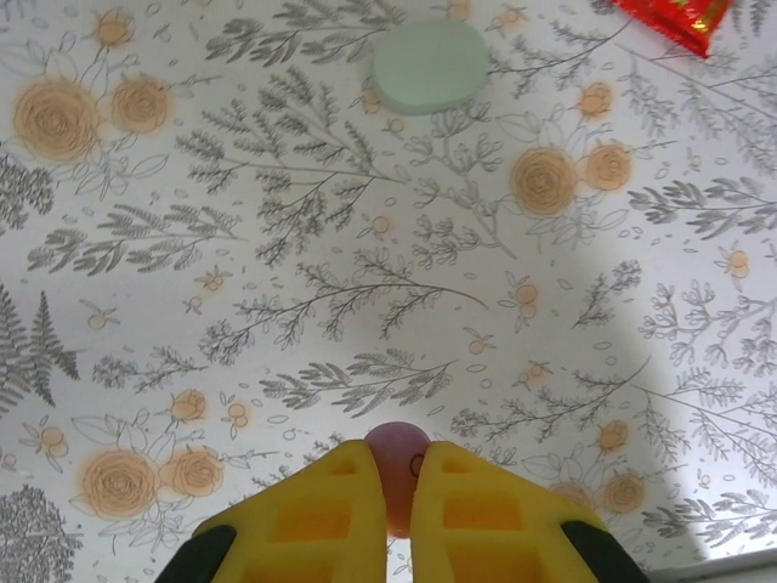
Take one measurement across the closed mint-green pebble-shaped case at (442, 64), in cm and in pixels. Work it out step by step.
Physical size ~ 6.2 cm
Edge pixels: (370, 77), (488, 56)
Size in pixels = sqrt((488 - 370)**2 + (77 - 56)**2) = 120 px
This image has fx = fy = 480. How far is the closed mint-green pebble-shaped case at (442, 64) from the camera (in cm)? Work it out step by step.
Distance from the camera = focal length * physical size / size in pixels = 480 * 6.2 / 120 = 24.8 cm
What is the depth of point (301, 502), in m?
0.071
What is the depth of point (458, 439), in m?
0.280
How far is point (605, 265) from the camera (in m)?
0.282
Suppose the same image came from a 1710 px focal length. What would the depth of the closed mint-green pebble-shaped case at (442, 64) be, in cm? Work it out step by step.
Distance from the camera = focal length * physical size / size in pixels = 1710 * 6.2 / 120 = 88.3 cm
